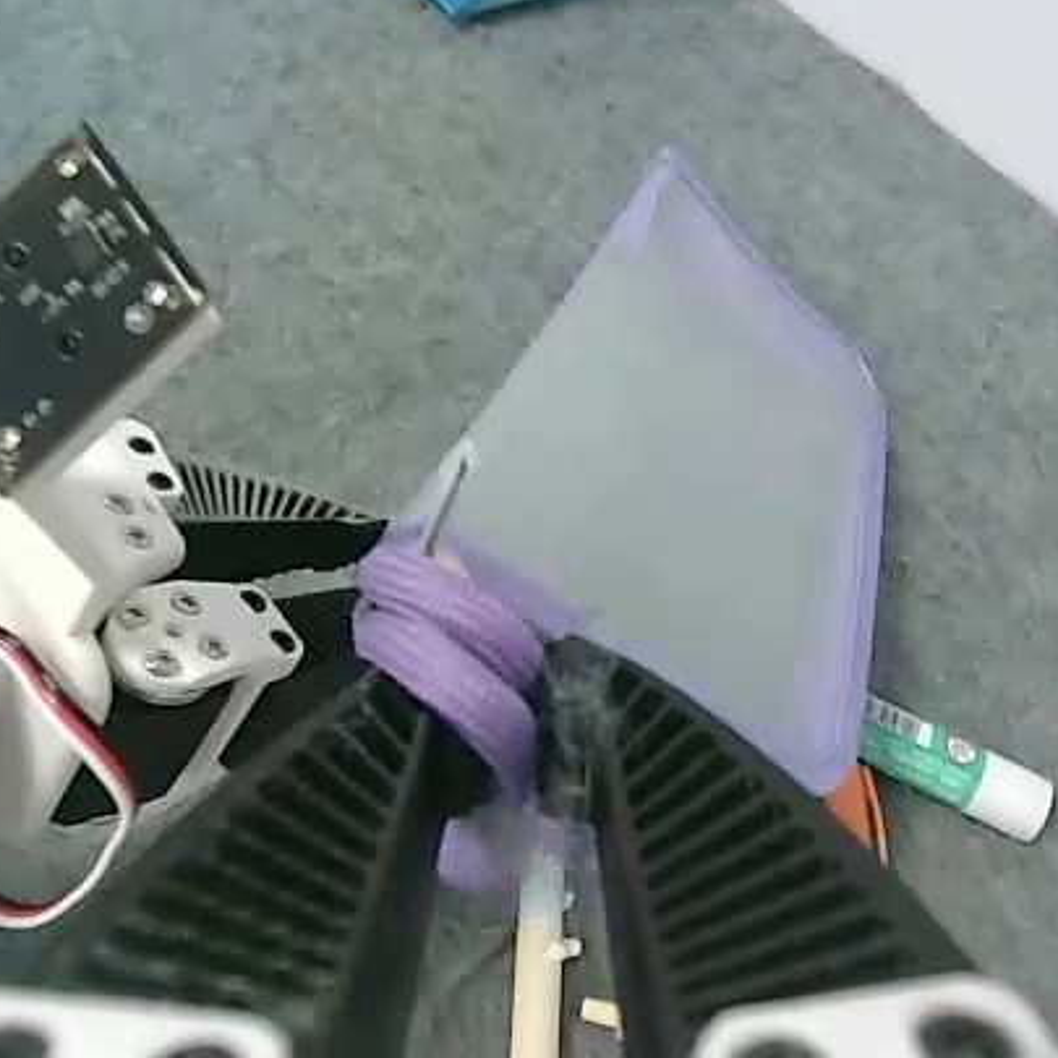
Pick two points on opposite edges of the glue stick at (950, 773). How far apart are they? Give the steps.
Physical size ≈ 1.9 cm
Edges: (938, 799), (967, 741)
Size in pixels = √((967 − 938)² + (799 − 741)²) = 65 px
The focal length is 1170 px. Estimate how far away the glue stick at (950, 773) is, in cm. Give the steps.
Distance from the camera = focal length × physical size ÷ size in pixels = 1170 × 1.9 ÷ 65 = 34.2 cm
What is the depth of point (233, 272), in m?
0.435
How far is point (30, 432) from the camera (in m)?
0.197
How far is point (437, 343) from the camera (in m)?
0.431
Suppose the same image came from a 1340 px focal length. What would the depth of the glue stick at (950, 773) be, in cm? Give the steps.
Distance from the camera = focal length × physical size ÷ size in pixels = 1340 × 1.9 ÷ 65 = 39.2 cm
